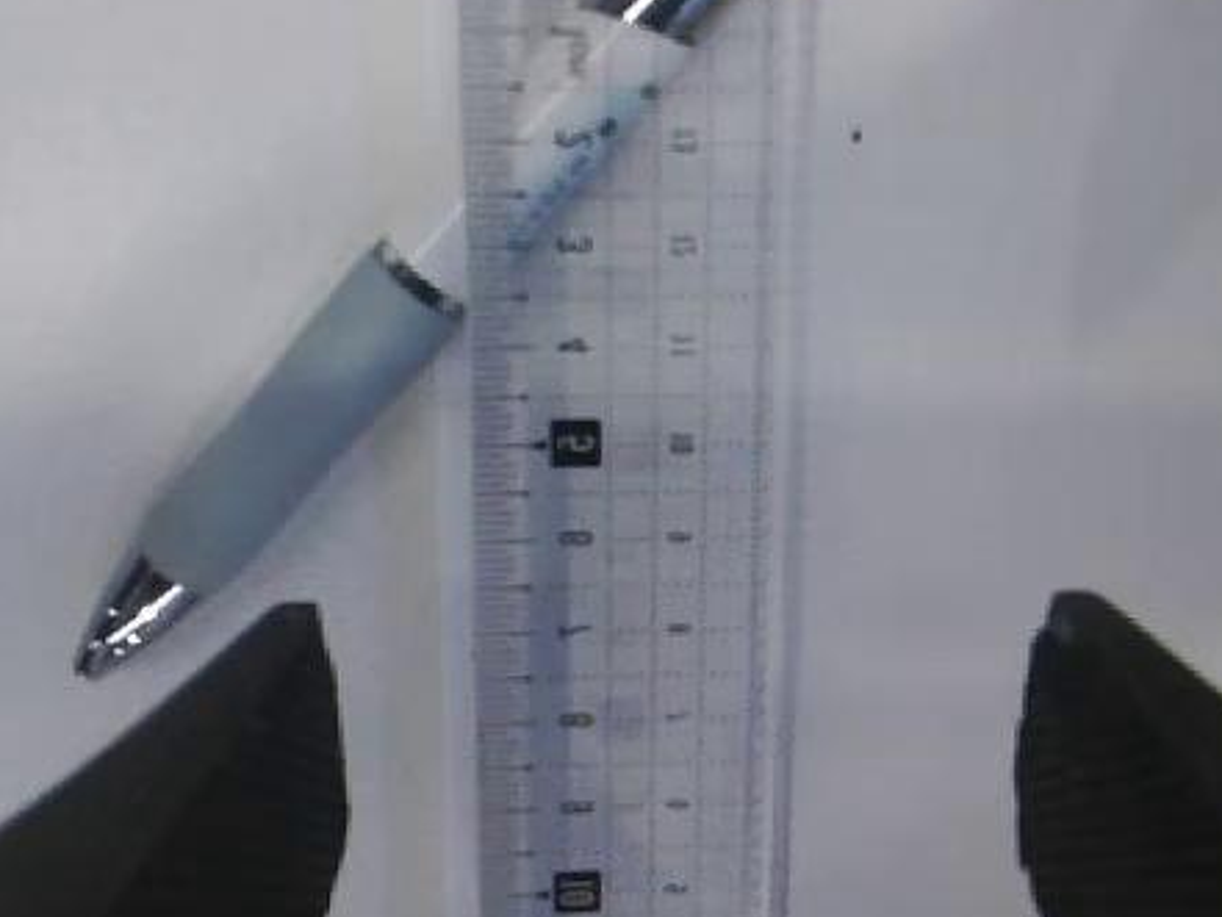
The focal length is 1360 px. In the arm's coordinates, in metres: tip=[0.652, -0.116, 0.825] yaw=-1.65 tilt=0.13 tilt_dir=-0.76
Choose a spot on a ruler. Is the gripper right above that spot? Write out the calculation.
Ruler: pixel (630, 461)
Where the gripper would land: (656, 527)
Gap right in the picture ≈ -0.003 m
Gap up in the picture ≈ 0.008 m
Picture right, in the arm's axes = (cos(yaw), sin(yaw)) = (cos(-1.65), sin(-1.65)) = (-0.079, -0.997)
Picture up, in the arm's axes = (-sin(yaw), cos(yaw)) = (0.997, -0.079)
Move = gap right · picture right + gap up · picture up = -0.003 · (-0.079, -0.997) + 0.008 · (0.997, -0.079) = (0.008, 0.002) m
Target = tip + move = (0.652, -0.116) + (0.008, 0.002) = (0.660, -0.114) m
Distance to move = √(0.008² + 0.002²) = 0.008 m
Lined up (within 0.02 m)? 0.008 < 0.02, so yes
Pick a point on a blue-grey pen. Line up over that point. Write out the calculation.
Blue-grey pen: pixel (314, 416)
Where the gripper would land: (656, 527)
Gap right in the picture ≈ -0.034 m
Gap up in the picture ≈ 0.013 m
Picture right, in the arm's axes = (cos(yaw), sin(yaw)) = (cos(-1.65), sin(-1.65)) = (-0.079, -0.997)
Picture up, in the arm's axes = (-sin(yaw), cos(yaw)) = (0.997, -0.079)
Move = gap right · picture right + gap up · picture up = -0.034 · (-0.079, -0.997) + 0.013 · (0.997, -0.079) = (0.016, 0.033) m
Target = tip + move = (0.652, -0.116) + (0.016, 0.033) = (0.668, -0.083) m
Distance to move = √(0.016² + 0.033²) = 0.037 m
Lined up to begin with (within 0.02 m)? 0.037 ≥ 0.02, so no
